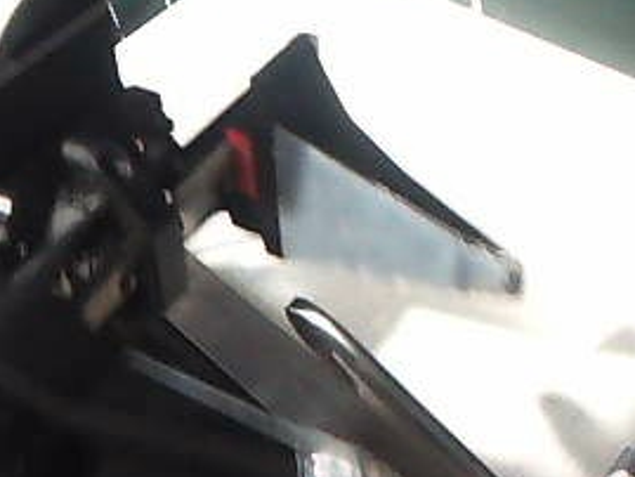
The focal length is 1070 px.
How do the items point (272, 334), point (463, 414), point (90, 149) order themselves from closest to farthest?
point (90, 149) < point (463, 414) < point (272, 334)

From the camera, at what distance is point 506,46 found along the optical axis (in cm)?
37.4

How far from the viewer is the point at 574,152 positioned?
371 mm

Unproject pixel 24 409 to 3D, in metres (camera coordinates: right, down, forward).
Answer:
(-0.058, 0.034, 0.212)

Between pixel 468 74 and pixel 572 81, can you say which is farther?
pixel 468 74

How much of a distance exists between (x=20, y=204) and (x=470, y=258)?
10.4 centimetres

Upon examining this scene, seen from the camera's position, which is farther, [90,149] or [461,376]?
[461,376]

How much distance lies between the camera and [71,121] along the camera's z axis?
25.7 centimetres

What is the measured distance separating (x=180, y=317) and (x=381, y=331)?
0.237 feet

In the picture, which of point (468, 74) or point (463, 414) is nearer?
point (463, 414)

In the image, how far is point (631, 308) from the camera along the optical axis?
35.4cm

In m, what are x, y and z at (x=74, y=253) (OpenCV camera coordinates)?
(-0.055, 0.004, 0.241)

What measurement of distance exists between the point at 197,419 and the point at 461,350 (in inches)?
6.33

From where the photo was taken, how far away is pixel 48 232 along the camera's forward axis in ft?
0.810

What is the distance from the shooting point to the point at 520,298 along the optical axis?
1.200ft

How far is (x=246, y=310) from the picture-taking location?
0.382m

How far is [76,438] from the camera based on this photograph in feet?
0.716

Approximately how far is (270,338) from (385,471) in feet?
0.560

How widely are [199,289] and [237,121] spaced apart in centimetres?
13.0

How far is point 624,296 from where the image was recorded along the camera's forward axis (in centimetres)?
35.8

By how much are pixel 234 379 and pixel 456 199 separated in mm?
105

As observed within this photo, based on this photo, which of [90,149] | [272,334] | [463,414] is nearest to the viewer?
[90,149]

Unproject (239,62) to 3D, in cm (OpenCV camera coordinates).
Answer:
(-3.5, -8.0, 48.1)
